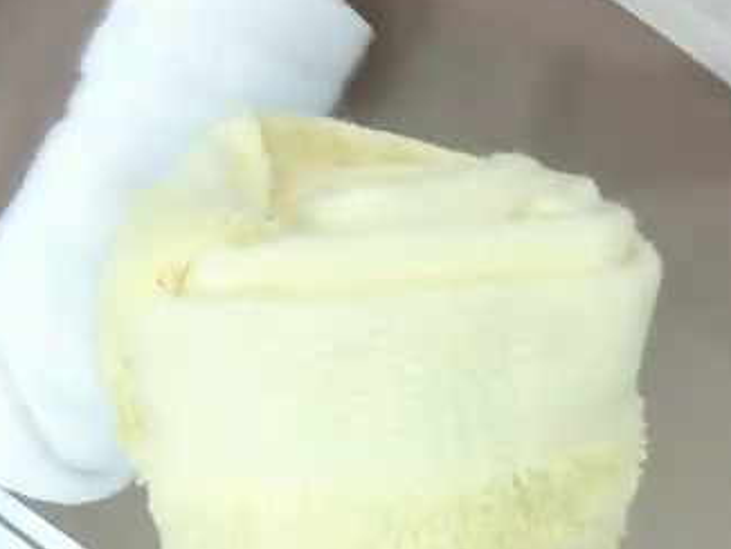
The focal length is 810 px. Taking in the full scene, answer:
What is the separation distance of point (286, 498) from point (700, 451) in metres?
0.269

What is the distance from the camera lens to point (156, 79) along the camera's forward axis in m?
0.240

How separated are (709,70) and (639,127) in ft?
0.121

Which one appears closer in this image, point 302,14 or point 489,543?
point 489,543

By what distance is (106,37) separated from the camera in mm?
248

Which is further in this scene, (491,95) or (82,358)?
(491,95)

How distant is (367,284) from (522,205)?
0.075 ft

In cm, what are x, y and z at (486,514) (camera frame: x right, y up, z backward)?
(1.2, -2.4, -8.0)

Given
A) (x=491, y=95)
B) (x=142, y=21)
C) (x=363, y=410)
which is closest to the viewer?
(x=363, y=410)

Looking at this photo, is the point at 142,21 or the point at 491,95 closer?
the point at 142,21

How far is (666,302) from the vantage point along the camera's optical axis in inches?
11.85

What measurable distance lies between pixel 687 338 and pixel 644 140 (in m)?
0.079

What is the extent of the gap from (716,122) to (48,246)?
9.68 inches

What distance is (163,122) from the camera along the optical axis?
0.243 meters

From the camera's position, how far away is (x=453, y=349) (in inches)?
3.10

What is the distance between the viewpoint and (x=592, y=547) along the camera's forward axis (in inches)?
3.34

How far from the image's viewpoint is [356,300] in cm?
7.8

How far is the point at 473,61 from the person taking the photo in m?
0.303

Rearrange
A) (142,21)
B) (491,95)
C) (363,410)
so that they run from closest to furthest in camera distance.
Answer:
(363,410)
(142,21)
(491,95)

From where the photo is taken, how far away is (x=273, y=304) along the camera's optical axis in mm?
79

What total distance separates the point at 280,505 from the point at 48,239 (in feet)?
0.646

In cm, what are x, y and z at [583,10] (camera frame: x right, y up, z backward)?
(8.2, 10.4, -29.7)

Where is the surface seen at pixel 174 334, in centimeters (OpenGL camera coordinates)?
(-2.0, -0.6, -8.2)
